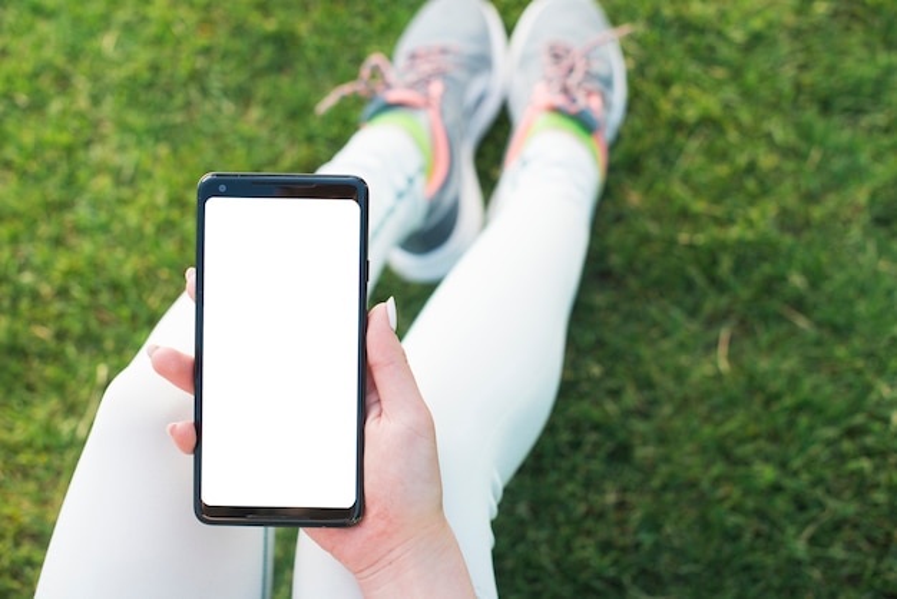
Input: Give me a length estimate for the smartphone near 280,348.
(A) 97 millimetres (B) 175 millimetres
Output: B
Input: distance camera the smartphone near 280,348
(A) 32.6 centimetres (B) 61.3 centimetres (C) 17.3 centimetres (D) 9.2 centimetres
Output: B
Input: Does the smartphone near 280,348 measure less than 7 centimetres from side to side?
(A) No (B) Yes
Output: A
